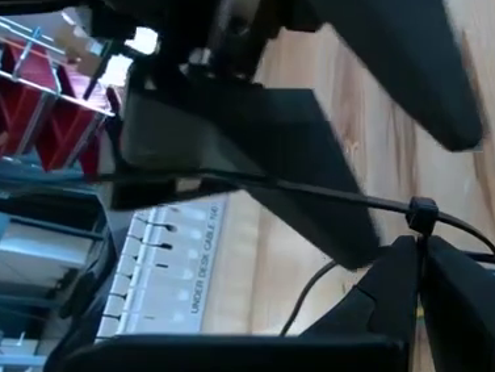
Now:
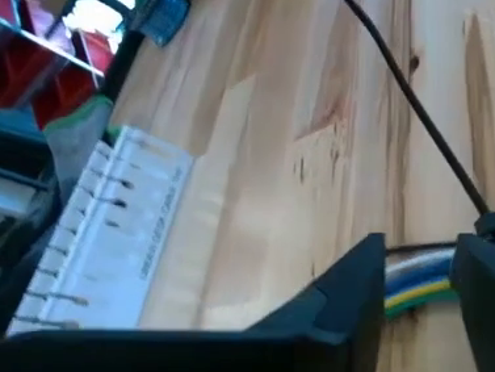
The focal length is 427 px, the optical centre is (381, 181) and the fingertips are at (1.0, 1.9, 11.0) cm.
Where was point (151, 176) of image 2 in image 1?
[191, 218]
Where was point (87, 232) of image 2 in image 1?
[141, 275]
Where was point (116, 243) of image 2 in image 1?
[167, 283]
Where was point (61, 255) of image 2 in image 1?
[121, 300]
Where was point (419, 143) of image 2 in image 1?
[426, 156]
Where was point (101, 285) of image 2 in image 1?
[159, 323]
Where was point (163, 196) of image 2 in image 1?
[203, 234]
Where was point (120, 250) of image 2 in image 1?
[171, 289]
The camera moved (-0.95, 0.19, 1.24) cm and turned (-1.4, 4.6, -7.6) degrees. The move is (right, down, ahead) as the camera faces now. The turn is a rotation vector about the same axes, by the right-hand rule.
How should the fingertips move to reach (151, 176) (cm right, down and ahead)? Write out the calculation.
Match in image 1: (191, 218)
Lens distortion: small
With the camera's turn undone = (191, 218) rotated by (1.4, -4.6, 7.6) degrees = (146, 180)
Shift in x = 146 − 151 = -5 px, too small to triangulate
Estimated depth ≈ 28.0 cm
Right of the camera = (x − centre x) × depth ÷ focal length = (151 − 381) × 28.0 ÷ 427 = -15.1 cm
Down from the camera = (y − centre y) × depth ÷ focal length = (176 − 181) × 28.0 ÷ 427 = -0.3 cm
From the fingertips = (right, down, depth) − fingertips = (-15.1, -0.3, 28.0) − (1.0, 1.9, 11.0) = (-16.1, -2.2, 17.0) cm
Between the fingers? no
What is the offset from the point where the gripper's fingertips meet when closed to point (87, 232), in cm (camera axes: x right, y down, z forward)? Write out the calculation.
Match in image 1: (141, 275)
Lens distortion: small
With the camera's turn undone = (141, 275) rotated by (1.4, -4.6, 7.6) degrees = (85, 232)
Shift in x = 85 − 87 = -2 px, too small to triangulate
Estimated depth ≈ 24.3 cm
Right of the camera ≈ -17.0 cm
Down from the camera ≈ 2.9 cm
From the fingertips = (right, down, depth) − fingertips = (-17.0, 2.9, 24.3) − (1.0, 1.9, 11.0) = (-18.0, 1.0, 13.3) cm
Between the fingers? no
